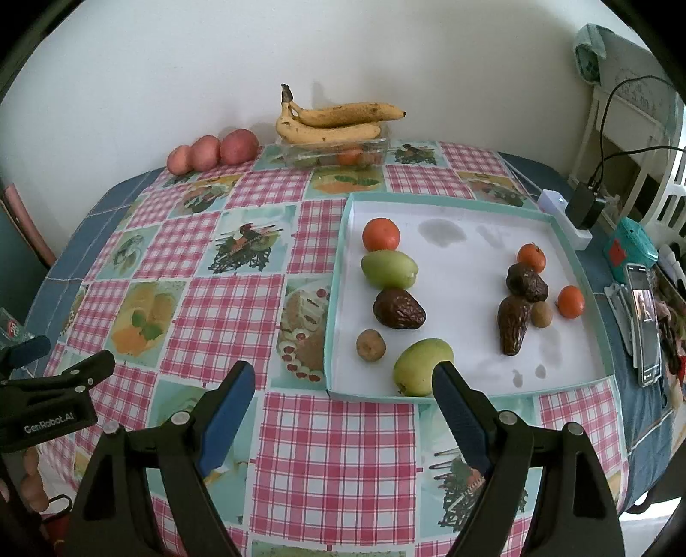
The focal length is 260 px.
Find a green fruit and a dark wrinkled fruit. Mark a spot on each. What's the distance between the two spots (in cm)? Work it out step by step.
Green fruit: pixel (413, 370), depth: about 17.5 cm
Dark wrinkled fruit: pixel (396, 310), depth: about 21.0 cm
Gap across the image: about 4.1 cm
Depth gap = 21.0 - 17.5 = 3.5 cm
Straight-line distance = sqrt(gap across the image^2 + depth gap^2) = sqrt(4.1^2 + 3.5^2) = 5.4 cm
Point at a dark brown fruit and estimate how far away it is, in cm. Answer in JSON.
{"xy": [515, 310], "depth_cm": 19.8}
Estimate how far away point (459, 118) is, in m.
0.42
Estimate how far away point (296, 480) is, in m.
0.16
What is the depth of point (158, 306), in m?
0.26
